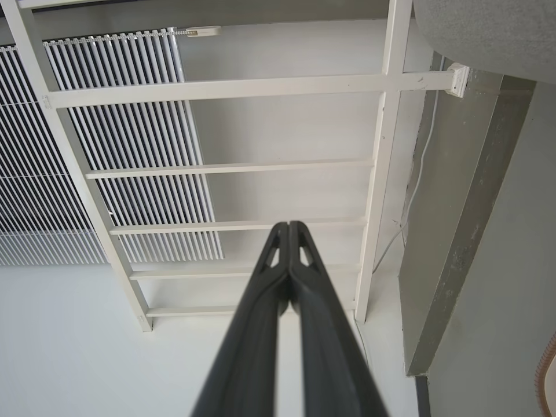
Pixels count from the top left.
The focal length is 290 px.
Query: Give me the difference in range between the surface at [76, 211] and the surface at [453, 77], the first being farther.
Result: Estimated 47.9 centimetres.
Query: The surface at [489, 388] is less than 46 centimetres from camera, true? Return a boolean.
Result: False
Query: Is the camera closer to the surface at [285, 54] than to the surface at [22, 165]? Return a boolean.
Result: True
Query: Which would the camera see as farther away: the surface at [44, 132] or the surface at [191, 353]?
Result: The surface at [191, 353] is further away.
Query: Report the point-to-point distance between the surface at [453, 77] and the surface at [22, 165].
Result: It's about 140.7 centimetres.
